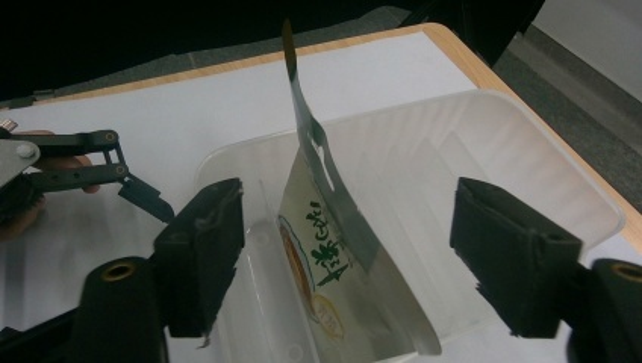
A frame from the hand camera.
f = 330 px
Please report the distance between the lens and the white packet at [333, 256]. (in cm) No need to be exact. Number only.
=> 17
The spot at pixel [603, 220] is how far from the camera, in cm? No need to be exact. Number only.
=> 20
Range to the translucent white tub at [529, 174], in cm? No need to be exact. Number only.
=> 24
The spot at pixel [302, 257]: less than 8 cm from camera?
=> no
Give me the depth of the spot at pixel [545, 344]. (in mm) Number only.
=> 236
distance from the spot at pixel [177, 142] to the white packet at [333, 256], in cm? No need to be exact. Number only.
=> 22
